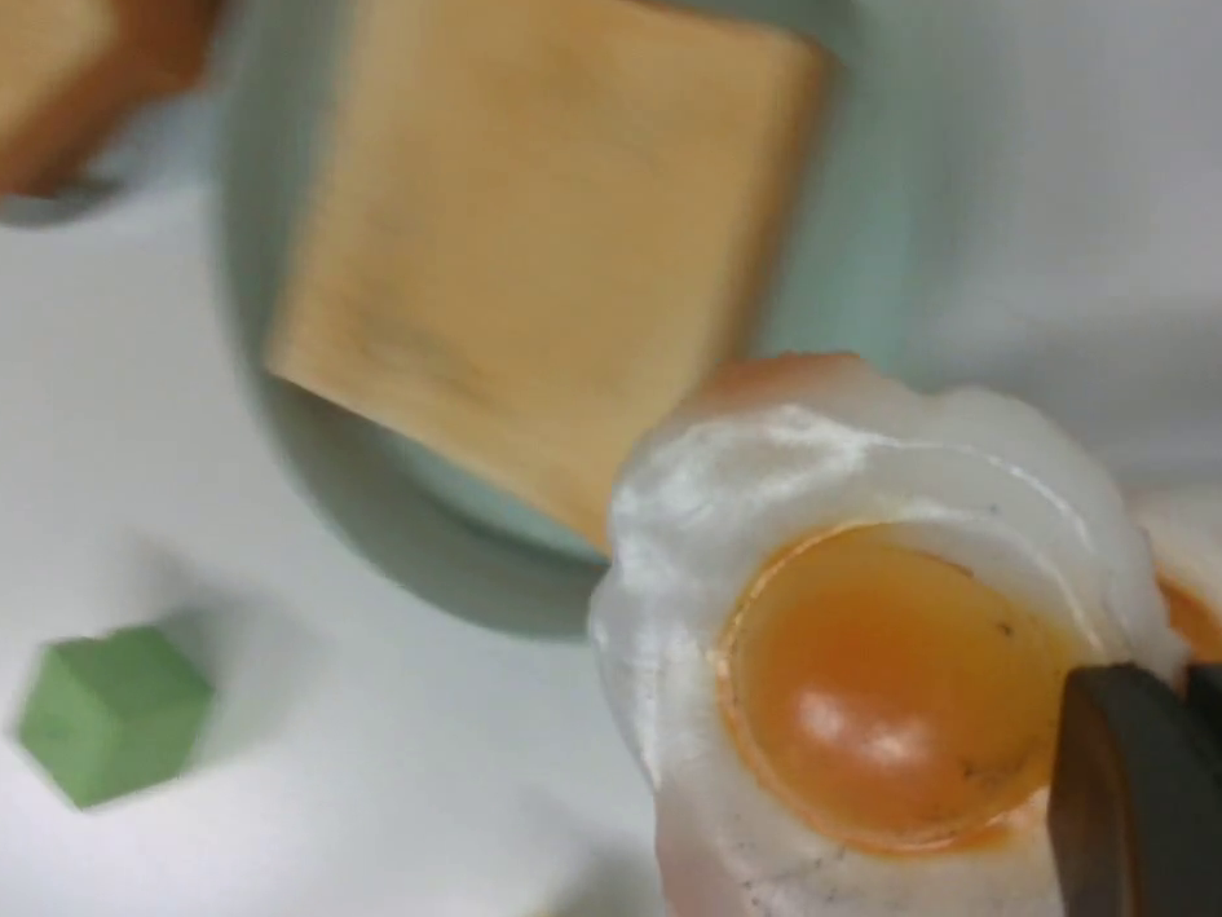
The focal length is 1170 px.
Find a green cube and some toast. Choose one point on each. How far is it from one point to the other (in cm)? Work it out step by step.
Green cube: at (119, 701), depth: about 32.6 cm
Toast: at (555, 184), depth: about 24.8 cm
Offset in the image plane: about 18.0 cm
Depth offset = 32.6 - 24.8 = 7.8 cm
Total distance = sqrt(offset in the image plane^2 + depth offset^2) = sqrt(18.0^2 + 7.8^2) = 19.6 cm
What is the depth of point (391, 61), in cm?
25.9
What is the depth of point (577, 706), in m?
0.30
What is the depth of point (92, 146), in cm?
33.2
